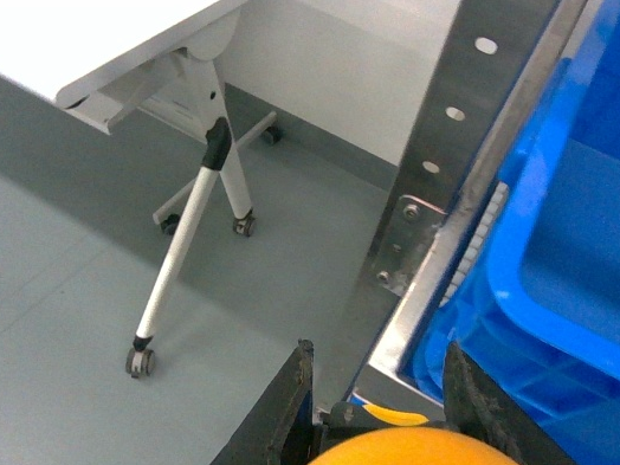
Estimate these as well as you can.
Tell me if the surface at 331,462 is farther away than the surface at 127,340. Write 1 for yes and 0 for no.
Answer: 0
Work out how far the surface at 270,388 is from the camera's viewpoint.
Answer: 8.1 cm or so.
Is the camera more than 50 cm away from the surface at 459,82? Write 1 for yes and 0 for no.
Answer: 0
What is the depth value of the surface at 142,49?
Answer: The camera is 62.0 cm from the surface at 142,49.
